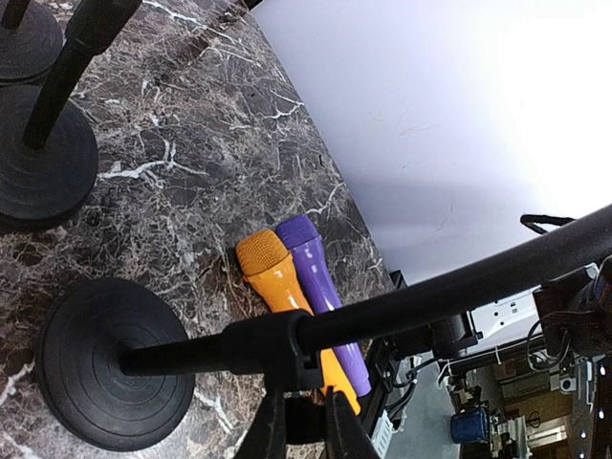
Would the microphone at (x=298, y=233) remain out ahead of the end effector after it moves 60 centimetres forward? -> No.
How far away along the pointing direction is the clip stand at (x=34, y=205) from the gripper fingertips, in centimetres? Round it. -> 8 centimetres.
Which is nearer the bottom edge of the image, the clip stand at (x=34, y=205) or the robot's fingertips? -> The robot's fingertips.
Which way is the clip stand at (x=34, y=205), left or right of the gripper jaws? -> Left.
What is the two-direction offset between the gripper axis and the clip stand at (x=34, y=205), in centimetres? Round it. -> 16 centimetres left, 4 centimetres up.
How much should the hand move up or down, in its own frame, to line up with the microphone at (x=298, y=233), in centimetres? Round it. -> 6 centimetres down.
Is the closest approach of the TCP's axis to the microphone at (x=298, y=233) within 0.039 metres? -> No.
